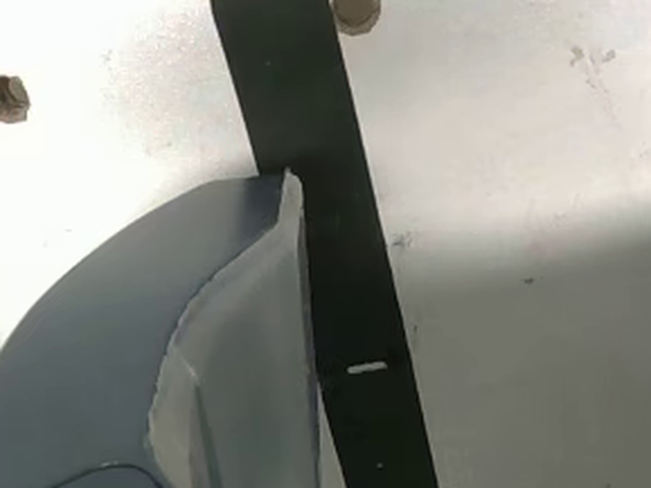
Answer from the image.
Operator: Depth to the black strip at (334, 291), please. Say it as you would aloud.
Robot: seventeen centimetres
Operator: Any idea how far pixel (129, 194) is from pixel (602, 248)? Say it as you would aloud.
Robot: nine centimetres
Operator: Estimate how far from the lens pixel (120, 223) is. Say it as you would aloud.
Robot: seventeen centimetres
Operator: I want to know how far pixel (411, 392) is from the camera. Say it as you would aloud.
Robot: eighteen centimetres
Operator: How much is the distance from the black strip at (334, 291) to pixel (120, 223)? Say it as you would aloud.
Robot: four centimetres
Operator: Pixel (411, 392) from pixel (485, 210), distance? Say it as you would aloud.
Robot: four centimetres
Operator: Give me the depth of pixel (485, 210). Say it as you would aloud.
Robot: seventeen centimetres
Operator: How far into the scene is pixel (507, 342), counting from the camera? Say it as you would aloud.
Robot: eighteen centimetres
